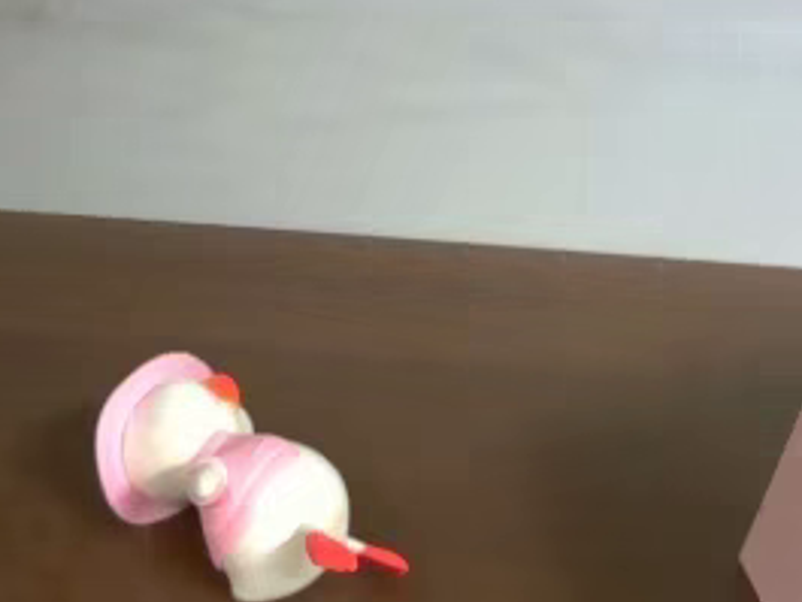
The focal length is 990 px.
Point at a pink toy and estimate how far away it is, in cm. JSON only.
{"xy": [186, 452], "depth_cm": 35.0}
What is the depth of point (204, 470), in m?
0.336
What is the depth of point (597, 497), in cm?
40.8
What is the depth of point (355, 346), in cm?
50.3
